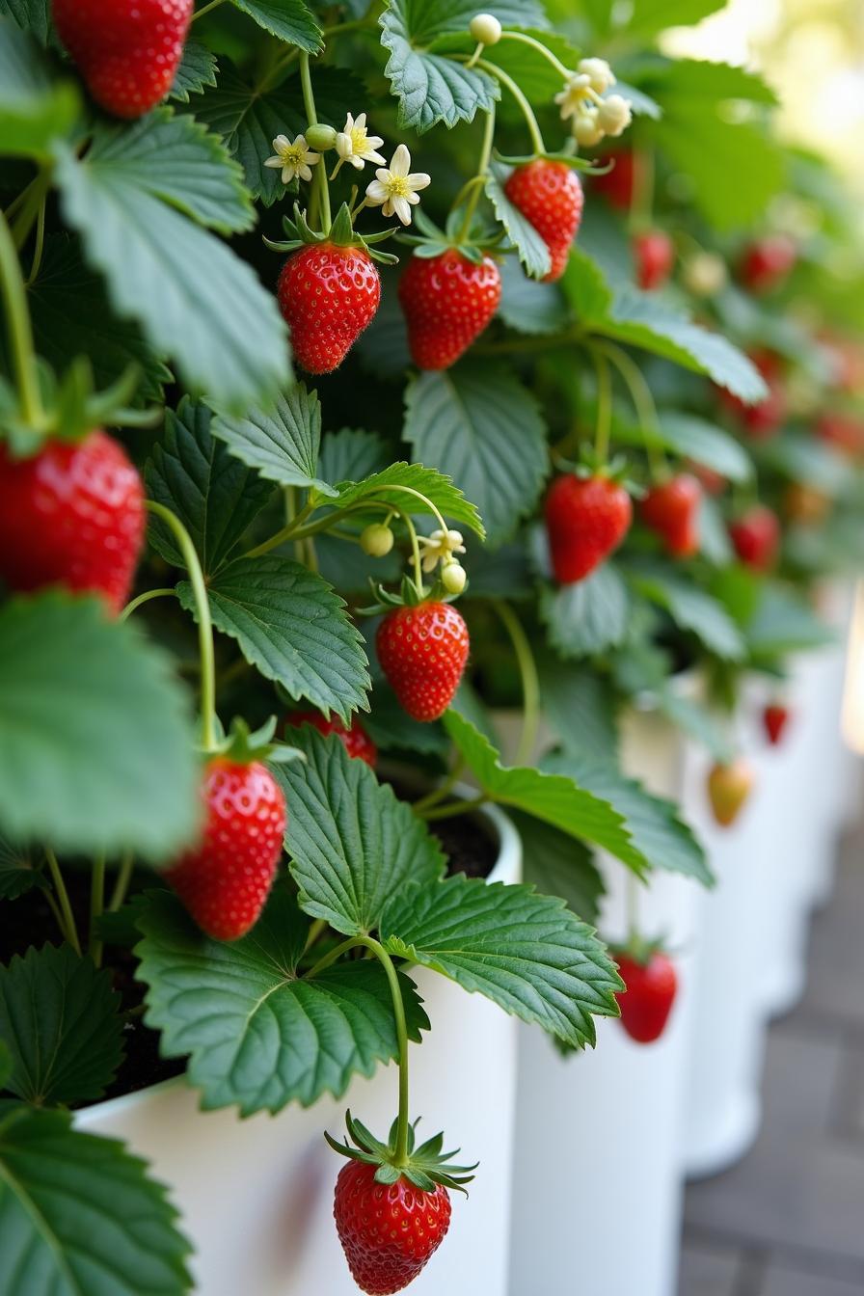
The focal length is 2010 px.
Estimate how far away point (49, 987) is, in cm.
46.6
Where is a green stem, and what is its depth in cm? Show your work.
Pixel: (201, 624)
Opposite edges: (170, 509), (211, 750)
Span in the image = sqrt((211 - 170)^2 + (750 - 509)^2) = 244 px
Actual span: about 5.1 cm
Depth = focal length * actual span / span in the image = 2010 * 5.1 / 244 = 42.0 cm
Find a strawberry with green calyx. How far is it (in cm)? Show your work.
Pixel: (234, 833)
Opposite edges: (214, 937), (274, 716)
Span in the image = sqrt((274 - 214)^2 + (937 - 716)^2) = 229 px
Actual span: about 4.8 cm
Depth = focal length * actual span / span in the image = 2010 * 4.8 / 229 = 42.1 cm
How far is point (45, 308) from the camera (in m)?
0.469
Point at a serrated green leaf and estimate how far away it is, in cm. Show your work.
Pixel: (266, 1009)
Opposite edges: (142, 964), (395, 1055)
Span in the image = sqrt((395 - 142)^2 + (1055 - 964)^2) = 269 px
Actual span: about 5.9 cm
Depth = focal length * actual span / span in the image = 2010 * 5.9 / 269 = 44.1 cm
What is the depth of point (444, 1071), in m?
0.498
